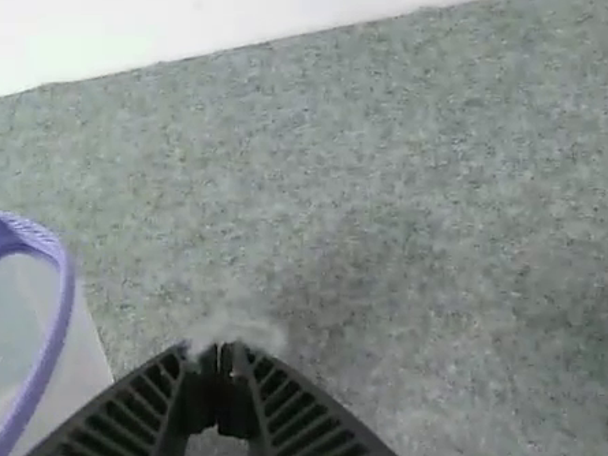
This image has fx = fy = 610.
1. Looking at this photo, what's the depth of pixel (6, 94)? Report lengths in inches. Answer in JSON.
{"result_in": 21.3}
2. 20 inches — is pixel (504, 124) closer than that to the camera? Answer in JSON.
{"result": true}
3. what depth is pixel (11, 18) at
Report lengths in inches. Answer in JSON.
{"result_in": 18.8}
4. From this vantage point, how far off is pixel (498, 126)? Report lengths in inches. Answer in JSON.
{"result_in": 15.7}
